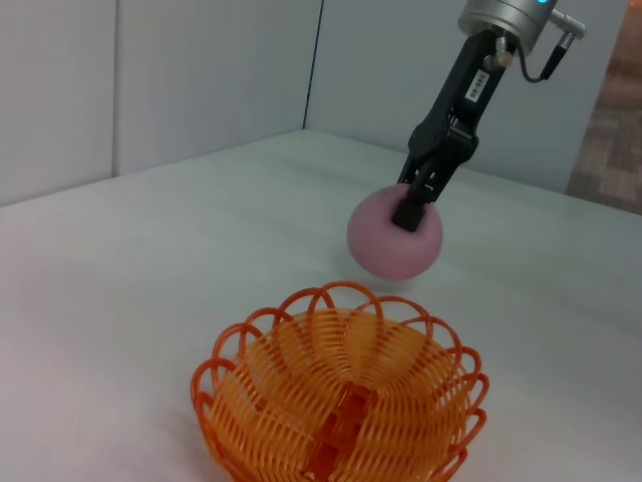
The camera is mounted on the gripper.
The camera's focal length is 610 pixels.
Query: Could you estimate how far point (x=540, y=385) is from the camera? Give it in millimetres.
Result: 360
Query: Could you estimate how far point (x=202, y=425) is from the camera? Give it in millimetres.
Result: 231
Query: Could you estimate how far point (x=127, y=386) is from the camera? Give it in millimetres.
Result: 307
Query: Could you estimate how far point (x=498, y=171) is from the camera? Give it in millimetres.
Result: 801
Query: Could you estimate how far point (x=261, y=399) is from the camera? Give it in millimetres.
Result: 284
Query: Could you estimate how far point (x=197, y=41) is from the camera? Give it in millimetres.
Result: 621
